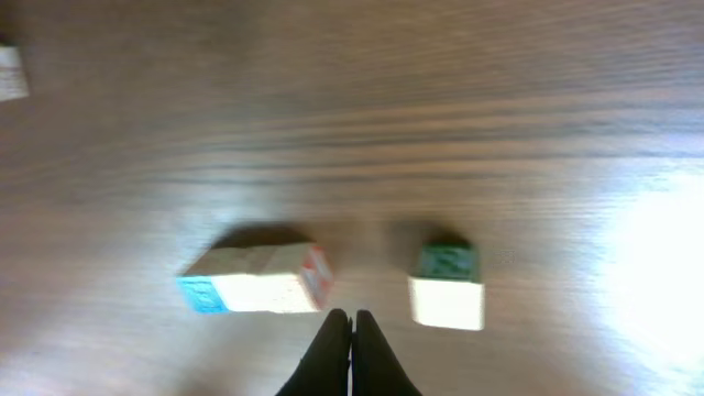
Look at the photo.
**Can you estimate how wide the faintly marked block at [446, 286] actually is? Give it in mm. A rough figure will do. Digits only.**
34

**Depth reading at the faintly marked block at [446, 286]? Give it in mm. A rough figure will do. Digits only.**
171

